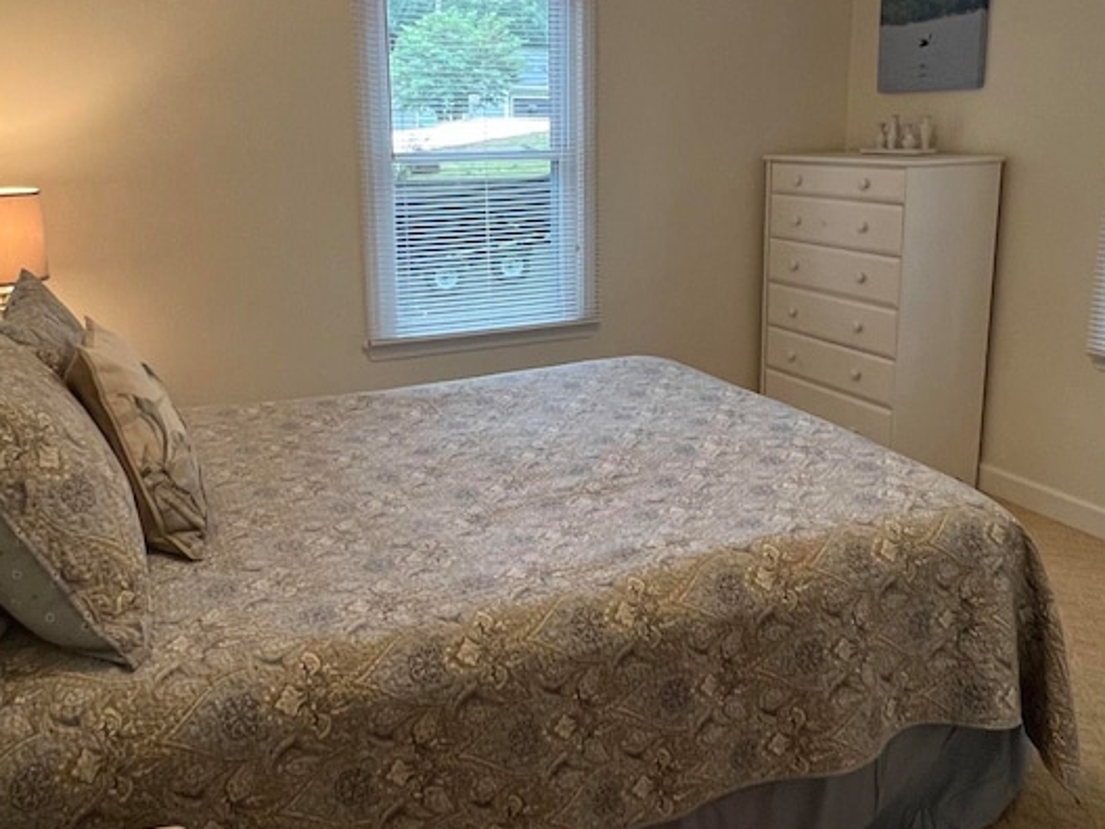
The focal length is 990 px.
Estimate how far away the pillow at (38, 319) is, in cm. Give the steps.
Endpoints: (11, 288), (81, 346)
True size ≈ 19.0 cm
Size in the image = √((81 − 11)² + (346 − 288)²) = 91 px
Depth = focal length × true size / size in the image = 990 × 19.0 / 91 = 206.7 cm
